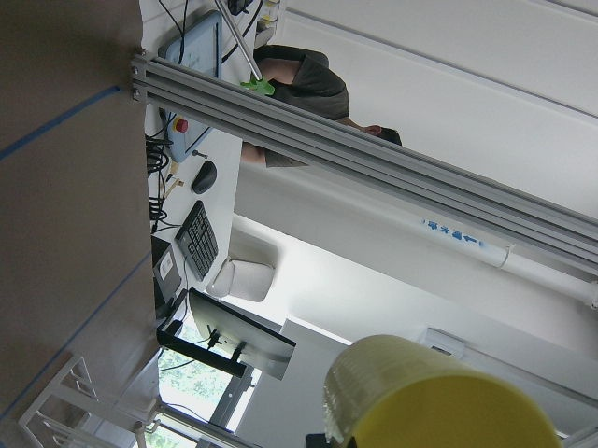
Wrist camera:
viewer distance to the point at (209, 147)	4 ft
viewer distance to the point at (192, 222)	4 ft
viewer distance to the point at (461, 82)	8 ft
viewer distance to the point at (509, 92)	8 ft
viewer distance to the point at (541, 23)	7 ft
